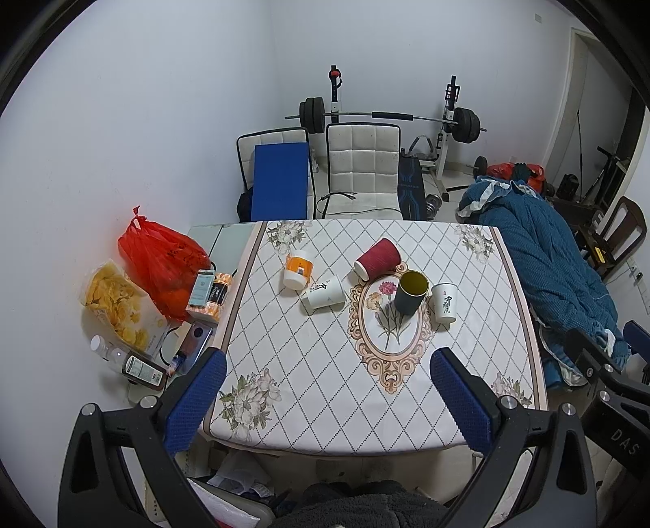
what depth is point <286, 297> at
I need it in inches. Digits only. 26.2
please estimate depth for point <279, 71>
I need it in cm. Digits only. 157.2
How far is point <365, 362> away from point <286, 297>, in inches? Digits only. 10.6
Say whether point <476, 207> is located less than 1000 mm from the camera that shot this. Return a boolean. False
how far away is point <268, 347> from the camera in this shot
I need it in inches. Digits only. 22.9
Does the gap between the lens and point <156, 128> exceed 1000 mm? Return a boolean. False
